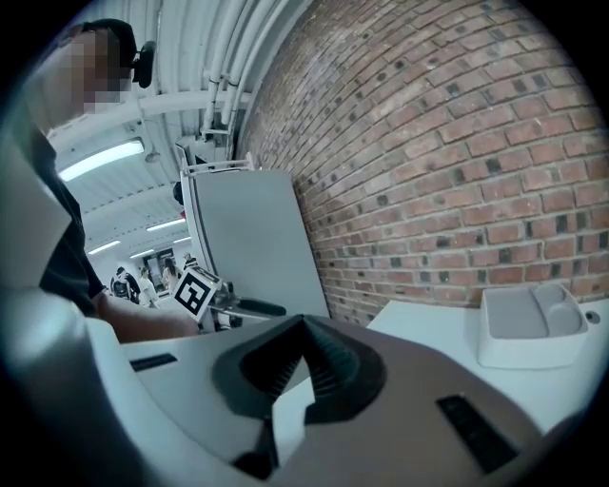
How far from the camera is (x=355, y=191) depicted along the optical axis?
0.551 meters

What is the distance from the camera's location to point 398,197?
1.382 feet

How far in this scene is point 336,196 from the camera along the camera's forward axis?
0.638m

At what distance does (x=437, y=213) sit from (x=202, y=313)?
23.81 inches

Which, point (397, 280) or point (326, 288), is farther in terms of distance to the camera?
point (326, 288)

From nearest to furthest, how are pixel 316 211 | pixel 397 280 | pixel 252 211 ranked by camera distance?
pixel 397 280 < pixel 252 211 < pixel 316 211

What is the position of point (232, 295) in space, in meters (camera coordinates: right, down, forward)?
(-0.145, 0.101, 0.255)

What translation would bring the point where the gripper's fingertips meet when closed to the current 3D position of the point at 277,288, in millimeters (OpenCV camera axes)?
(-133, 163, 565)

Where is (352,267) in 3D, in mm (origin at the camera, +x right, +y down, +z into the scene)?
(225, 115, 674)

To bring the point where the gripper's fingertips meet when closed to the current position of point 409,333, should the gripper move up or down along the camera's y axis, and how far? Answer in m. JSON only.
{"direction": "down", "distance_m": 0.214}

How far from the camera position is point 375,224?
1.706 feet

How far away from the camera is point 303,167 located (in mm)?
764

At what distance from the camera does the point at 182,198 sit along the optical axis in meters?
0.868

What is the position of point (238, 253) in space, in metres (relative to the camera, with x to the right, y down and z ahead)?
(-0.296, 0.041, 0.590)

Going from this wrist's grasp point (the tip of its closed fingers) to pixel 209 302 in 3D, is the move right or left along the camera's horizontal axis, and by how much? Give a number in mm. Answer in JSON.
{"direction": "left", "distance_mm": 144}

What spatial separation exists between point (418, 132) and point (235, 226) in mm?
758

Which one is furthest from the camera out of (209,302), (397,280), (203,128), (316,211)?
(203,128)

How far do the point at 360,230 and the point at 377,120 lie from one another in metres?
0.431

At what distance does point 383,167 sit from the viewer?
0.428m

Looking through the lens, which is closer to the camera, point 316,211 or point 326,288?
point 316,211

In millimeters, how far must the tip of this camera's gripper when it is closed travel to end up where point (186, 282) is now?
200

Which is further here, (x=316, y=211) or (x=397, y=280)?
(x=316, y=211)

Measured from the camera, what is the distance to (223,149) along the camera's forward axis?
5.124 ft

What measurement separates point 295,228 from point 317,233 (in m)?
0.137

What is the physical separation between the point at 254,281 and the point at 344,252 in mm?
448

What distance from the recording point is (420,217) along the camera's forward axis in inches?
15.00

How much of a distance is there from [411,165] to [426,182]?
69mm
